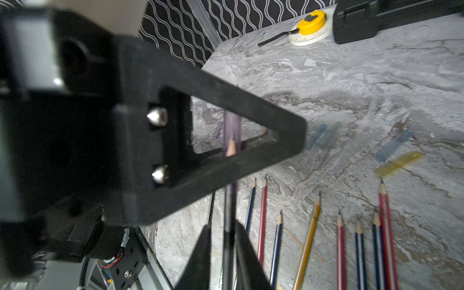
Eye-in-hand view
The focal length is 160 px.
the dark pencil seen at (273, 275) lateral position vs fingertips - 18 mm to the right
